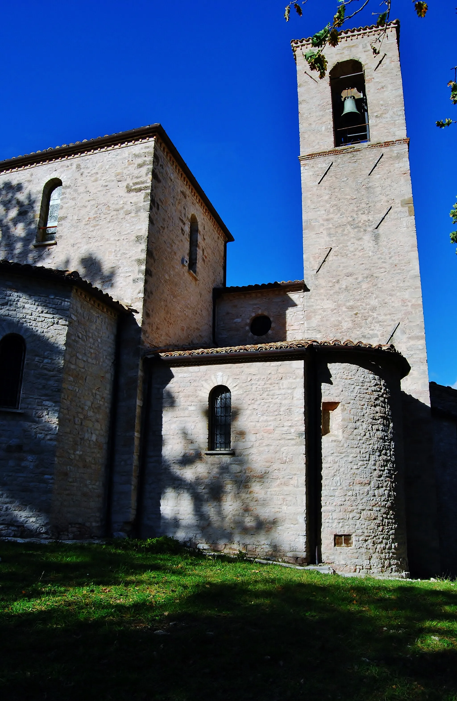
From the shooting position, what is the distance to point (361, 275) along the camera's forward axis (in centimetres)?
1513

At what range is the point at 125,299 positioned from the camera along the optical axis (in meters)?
12.7

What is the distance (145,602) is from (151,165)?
10.7 m

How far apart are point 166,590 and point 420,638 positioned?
297 centimetres

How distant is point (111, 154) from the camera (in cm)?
1411

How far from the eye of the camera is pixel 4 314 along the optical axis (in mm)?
10258

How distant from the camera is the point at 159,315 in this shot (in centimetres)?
1333

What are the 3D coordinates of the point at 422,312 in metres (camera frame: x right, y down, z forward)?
(5.15, -1.01, 14.15)

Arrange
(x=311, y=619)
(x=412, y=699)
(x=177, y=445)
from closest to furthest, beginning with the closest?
(x=412, y=699)
(x=311, y=619)
(x=177, y=445)

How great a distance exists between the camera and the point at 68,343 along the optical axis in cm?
1061

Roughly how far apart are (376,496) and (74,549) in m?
5.84

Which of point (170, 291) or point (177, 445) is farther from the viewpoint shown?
point (170, 291)

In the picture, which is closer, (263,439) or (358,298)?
(263,439)

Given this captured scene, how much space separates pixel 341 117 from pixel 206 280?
678 centimetres

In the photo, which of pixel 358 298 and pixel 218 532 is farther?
pixel 358 298

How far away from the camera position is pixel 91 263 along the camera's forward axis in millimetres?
13438

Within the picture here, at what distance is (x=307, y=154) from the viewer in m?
16.8

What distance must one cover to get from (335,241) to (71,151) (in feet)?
25.8

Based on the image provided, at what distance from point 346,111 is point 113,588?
1522cm

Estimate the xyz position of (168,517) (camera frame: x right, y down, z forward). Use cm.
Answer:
(-127, 354, 1125)

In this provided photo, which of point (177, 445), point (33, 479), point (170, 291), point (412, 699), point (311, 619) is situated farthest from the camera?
point (170, 291)

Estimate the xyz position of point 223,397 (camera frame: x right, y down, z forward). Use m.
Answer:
(-0.12, 1.05, 11.77)

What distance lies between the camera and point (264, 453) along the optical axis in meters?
10.9
